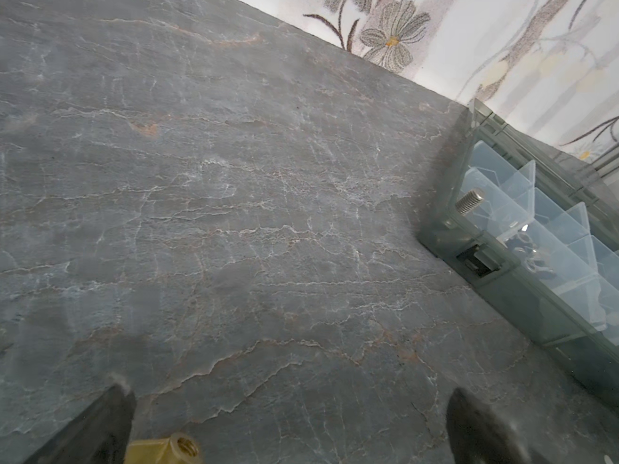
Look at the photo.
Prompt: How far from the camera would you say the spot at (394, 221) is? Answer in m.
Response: Roughly 0.307 m.

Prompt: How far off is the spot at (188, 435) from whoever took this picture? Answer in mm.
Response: Roughly 150 mm.

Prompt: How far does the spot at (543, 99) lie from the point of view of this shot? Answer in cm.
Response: Roughly 60.9 cm.

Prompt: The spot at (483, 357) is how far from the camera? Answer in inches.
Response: Roughly 10.6 in.

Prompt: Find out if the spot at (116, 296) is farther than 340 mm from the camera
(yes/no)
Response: No.

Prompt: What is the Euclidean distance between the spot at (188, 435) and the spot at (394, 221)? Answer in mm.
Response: Roughly 232 mm.

